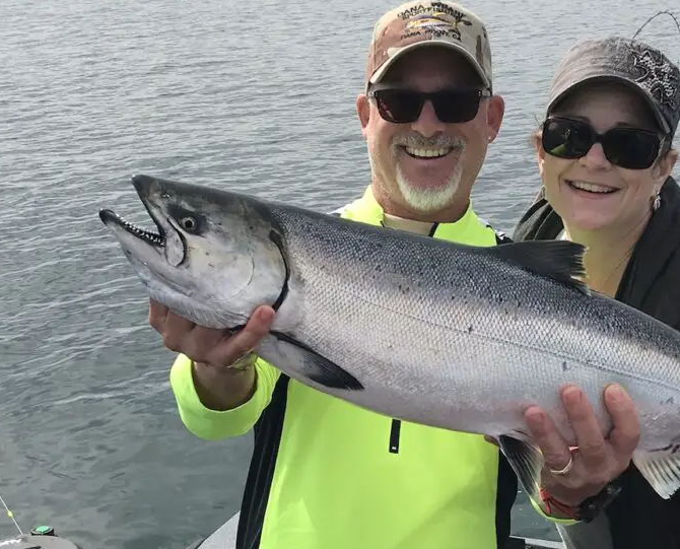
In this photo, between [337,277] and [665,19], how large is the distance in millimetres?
36661

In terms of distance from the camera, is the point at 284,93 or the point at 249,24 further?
the point at 249,24

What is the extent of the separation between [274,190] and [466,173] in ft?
43.6

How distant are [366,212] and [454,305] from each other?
2.57 ft

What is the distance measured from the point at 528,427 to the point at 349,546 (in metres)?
0.71

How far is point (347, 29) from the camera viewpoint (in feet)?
121

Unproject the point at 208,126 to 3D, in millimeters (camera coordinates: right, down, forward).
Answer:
(-3090, -3504, 21339)

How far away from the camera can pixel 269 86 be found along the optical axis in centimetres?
2597

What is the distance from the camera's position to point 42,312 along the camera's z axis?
12290 millimetres

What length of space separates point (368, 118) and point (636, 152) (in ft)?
3.48

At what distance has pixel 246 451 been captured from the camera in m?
9.24

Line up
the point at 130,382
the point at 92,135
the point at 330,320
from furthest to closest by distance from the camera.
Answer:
the point at 92,135, the point at 130,382, the point at 330,320

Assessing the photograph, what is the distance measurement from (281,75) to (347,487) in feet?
83.8

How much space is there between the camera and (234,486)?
8.83 meters

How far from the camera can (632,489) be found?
300 cm

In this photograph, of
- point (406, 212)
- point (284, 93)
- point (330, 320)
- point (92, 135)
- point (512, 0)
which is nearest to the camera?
point (330, 320)

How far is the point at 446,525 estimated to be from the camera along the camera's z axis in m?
2.92

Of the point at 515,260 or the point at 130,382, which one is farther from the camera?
the point at 130,382

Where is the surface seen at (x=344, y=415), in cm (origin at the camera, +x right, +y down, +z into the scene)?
(2, 48, 304)

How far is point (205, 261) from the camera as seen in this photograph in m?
2.75

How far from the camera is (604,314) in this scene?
2790mm

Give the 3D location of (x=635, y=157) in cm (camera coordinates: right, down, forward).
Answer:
(104, -41, 307)

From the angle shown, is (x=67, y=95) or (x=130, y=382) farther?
(x=67, y=95)
